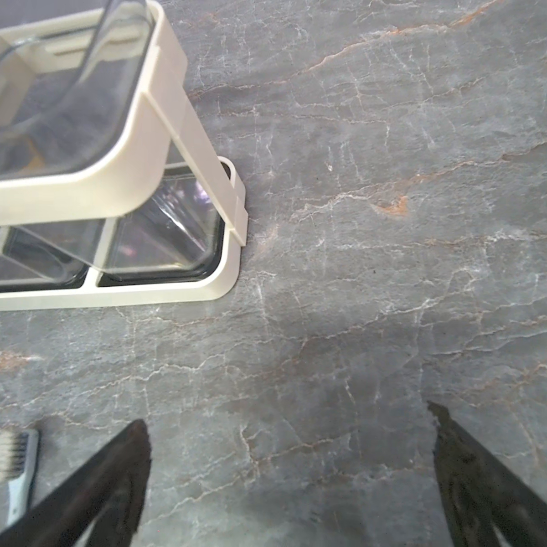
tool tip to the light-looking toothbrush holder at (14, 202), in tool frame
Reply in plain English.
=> Using the gripper's own axes, the move from the fingertips to the light-looking toothbrush holder at (14, 202) is 8.3 cm left, 6.3 cm up and 2.7 cm forward.
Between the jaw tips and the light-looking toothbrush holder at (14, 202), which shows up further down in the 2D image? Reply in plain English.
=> In the 2D image, the jaw tips appear further down.
